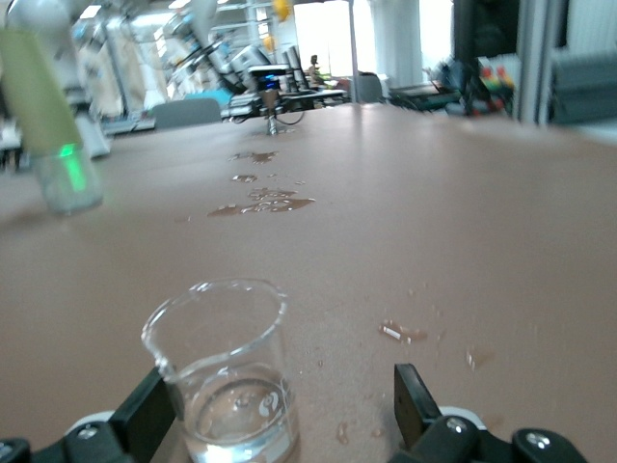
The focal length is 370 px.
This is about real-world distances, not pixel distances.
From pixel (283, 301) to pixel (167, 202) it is 30.8 cm.
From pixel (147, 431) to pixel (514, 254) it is 27.3 cm.
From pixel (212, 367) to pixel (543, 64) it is 80.2 cm.
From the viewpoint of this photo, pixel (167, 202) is 48.5 cm away.
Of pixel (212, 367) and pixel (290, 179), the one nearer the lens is pixel (212, 367).
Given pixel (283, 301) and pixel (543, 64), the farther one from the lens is pixel (543, 64).
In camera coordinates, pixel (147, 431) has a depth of 12.3 cm.
